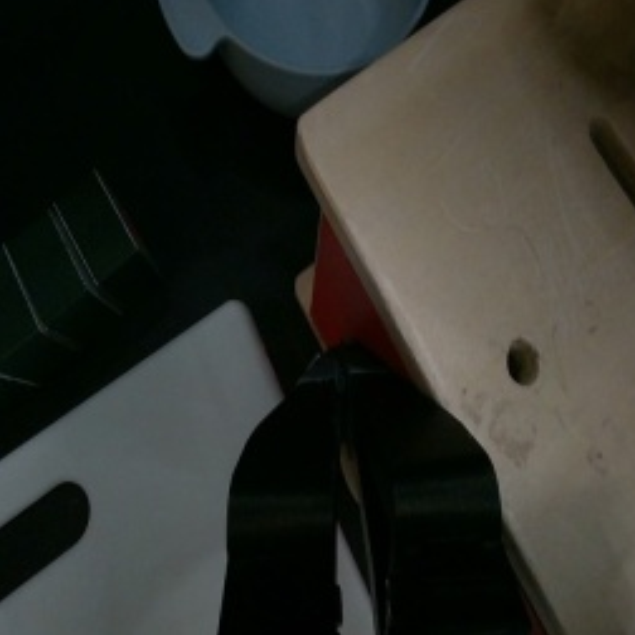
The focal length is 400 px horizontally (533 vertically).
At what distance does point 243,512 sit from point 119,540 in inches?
5.54

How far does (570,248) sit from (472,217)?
26 millimetres

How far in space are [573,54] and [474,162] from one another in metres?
0.043

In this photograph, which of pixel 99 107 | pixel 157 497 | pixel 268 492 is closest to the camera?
pixel 268 492

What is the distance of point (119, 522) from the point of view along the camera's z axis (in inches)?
7.10

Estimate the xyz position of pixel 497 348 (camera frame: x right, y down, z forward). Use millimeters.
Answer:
(44, 6, 95)

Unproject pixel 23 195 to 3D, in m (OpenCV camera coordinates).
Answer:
(-0.161, -0.050, 0.217)

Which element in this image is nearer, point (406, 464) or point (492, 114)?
point (406, 464)

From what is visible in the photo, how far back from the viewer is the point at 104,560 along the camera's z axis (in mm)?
177

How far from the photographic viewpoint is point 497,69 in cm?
11.0

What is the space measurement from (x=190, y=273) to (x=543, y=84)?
16.9 centimetres

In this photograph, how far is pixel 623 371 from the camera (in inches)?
3.76

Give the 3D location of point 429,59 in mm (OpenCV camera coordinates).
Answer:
(31, -54, 109)

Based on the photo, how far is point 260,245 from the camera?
215 millimetres

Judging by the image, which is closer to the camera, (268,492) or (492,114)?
(268,492)

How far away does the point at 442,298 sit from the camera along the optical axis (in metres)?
0.096

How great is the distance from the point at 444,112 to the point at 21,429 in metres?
0.212

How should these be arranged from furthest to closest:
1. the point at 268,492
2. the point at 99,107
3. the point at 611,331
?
the point at 99,107
the point at 611,331
the point at 268,492

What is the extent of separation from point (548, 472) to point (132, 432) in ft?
0.567

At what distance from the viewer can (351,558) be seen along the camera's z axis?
0.581 feet

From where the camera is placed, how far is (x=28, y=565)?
6.99 inches

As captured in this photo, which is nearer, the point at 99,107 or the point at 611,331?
the point at 611,331

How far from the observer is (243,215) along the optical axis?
21.9 centimetres
